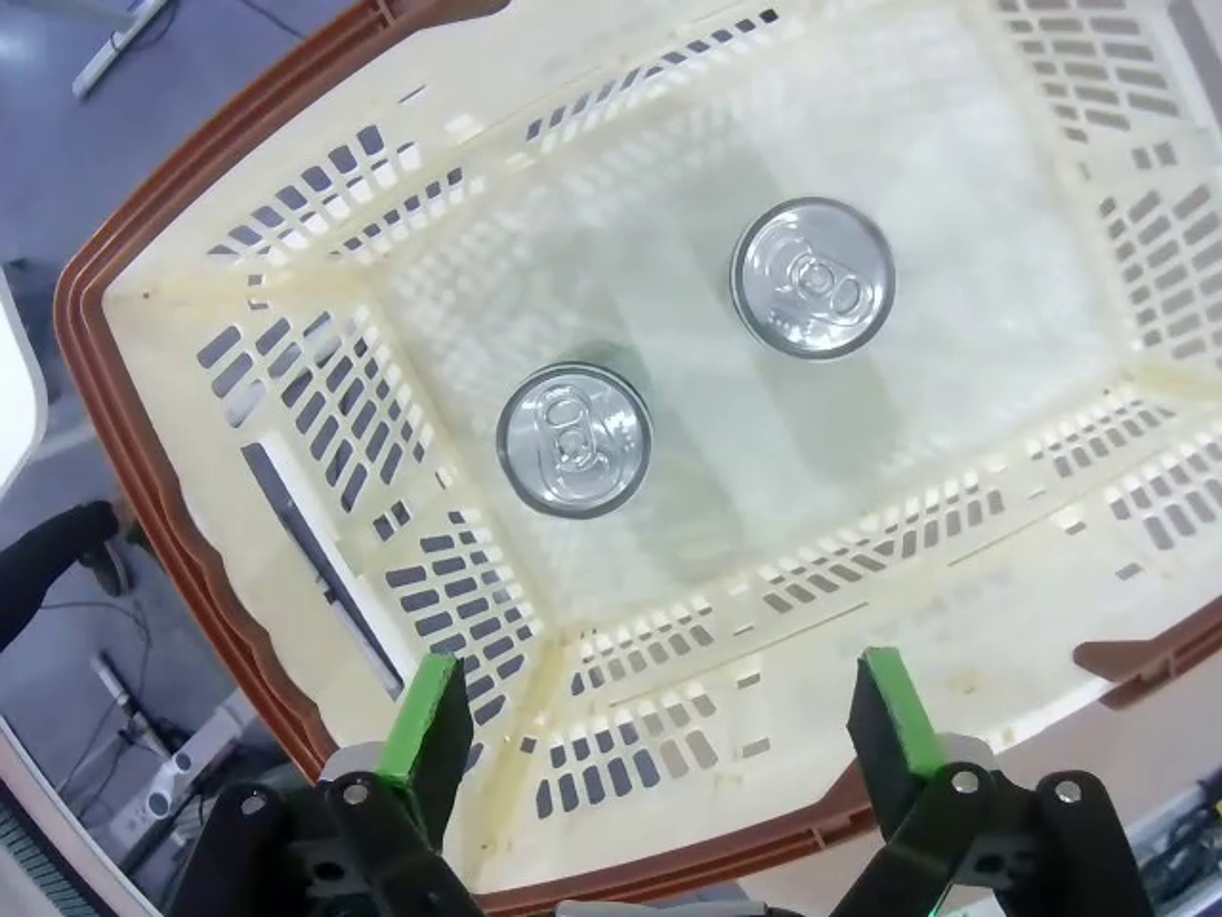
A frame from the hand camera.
### I'd like to know the width of the can at (575, 430). Report lengths in inches. A rough figure will do.
approx. 2 in

### Which is farther out, the basket or the can at (575, 430)?
the basket

### Distance, the basket at (1066, 153) to the can at (575, 430) in inches? A rough figure will do.
approx. 11 in

